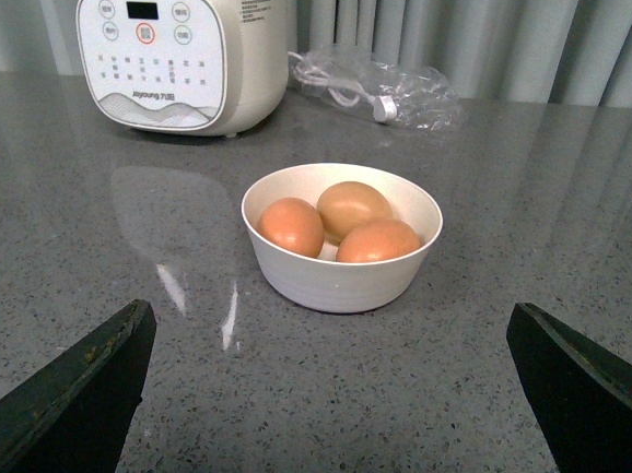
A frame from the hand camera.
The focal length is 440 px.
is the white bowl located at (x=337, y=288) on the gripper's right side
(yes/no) Yes
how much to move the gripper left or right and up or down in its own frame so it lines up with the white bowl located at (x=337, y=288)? Right 1.7 cm / down 7.9 cm
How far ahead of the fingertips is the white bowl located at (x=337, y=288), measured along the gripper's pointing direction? 10.5 cm
